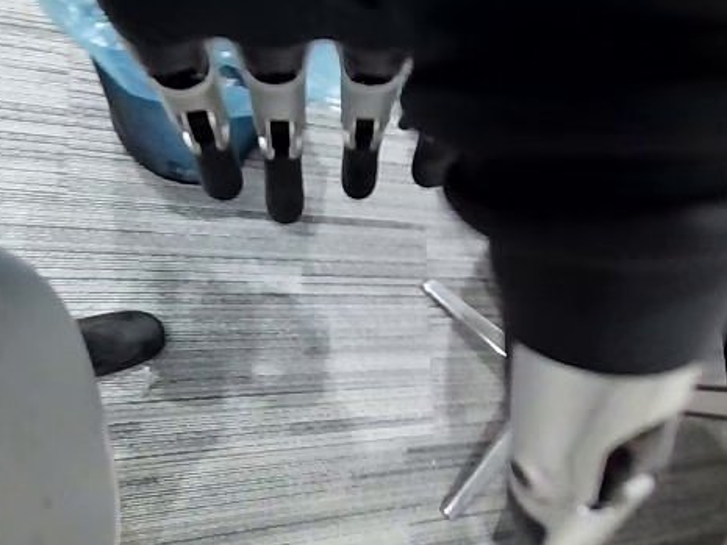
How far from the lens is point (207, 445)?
21.07 inches

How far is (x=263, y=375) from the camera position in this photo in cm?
57.6

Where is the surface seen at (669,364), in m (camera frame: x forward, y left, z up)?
(0.059, -0.036, -0.011)

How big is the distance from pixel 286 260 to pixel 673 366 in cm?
56.9

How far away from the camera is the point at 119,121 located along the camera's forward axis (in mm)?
504

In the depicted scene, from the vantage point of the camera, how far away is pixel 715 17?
4.4cm

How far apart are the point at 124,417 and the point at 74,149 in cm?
31.2

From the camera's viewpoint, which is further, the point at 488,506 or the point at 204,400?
the point at 488,506

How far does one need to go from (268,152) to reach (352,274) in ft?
1.609

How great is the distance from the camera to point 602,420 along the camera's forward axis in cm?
6.4

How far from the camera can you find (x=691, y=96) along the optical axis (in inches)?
1.81

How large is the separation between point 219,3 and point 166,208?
0.537 metres

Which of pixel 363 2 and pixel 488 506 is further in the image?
pixel 488 506

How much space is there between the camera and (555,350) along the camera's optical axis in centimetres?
6.2

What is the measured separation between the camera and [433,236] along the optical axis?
710 mm

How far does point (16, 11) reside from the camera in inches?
20.85

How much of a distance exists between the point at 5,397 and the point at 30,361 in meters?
0.020

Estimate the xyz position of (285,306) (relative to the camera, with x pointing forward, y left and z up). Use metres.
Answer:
(0.601, 0.101, -0.044)

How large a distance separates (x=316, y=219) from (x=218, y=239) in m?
0.135

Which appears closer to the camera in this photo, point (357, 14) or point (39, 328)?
point (357, 14)

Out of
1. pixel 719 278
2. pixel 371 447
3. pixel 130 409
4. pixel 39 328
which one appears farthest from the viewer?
pixel 371 447

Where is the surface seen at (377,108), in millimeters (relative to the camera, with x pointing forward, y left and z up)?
(150, -4, 51)

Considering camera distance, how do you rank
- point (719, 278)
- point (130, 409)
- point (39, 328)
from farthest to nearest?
point (130, 409) → point (39, 328) → point (719, 278)
